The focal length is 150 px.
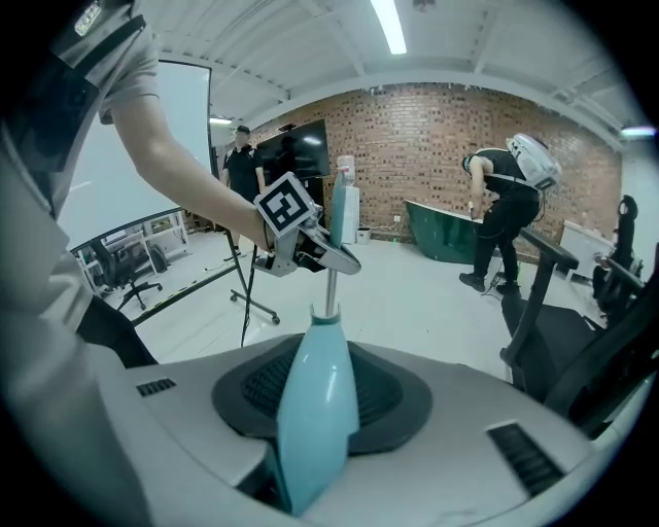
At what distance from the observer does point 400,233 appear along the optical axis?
2285 millimetres

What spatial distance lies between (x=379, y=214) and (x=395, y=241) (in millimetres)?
504

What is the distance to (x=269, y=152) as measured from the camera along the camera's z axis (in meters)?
1.970

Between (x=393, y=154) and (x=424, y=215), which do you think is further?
(x=393, y=154)

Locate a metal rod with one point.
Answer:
(330, 292)

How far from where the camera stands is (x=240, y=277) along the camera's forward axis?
1.019 metres

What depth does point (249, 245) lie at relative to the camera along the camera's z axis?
2.635 meters

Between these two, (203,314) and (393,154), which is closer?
(203,314)

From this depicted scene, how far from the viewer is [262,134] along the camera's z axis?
2.668m

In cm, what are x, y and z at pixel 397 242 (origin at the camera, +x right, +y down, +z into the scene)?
(118.1, -31.7, 233.6)

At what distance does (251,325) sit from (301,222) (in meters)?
1.040

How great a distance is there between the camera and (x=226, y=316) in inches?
42.13

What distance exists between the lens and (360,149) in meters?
2.023

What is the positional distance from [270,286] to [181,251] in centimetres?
278.2

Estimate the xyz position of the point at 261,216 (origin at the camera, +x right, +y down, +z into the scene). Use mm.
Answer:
(-96, -70, 224)

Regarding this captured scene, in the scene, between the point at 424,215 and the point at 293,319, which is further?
the point at 424,215

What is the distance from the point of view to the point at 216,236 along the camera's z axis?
12.254 ft

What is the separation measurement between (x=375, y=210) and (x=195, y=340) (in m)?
2.653
